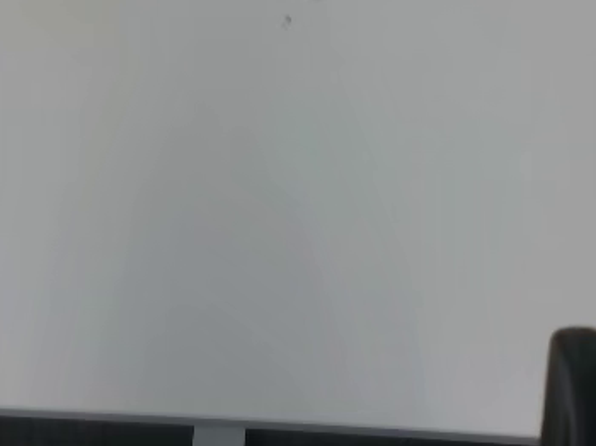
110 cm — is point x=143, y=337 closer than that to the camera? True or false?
true
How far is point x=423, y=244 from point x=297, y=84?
10.7 cm
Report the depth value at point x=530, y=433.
45.7 cm
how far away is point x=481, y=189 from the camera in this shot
50.5 cm
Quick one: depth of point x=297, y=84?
53.1 cm
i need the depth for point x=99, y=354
47.6 cm
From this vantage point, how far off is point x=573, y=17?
54.5 cm
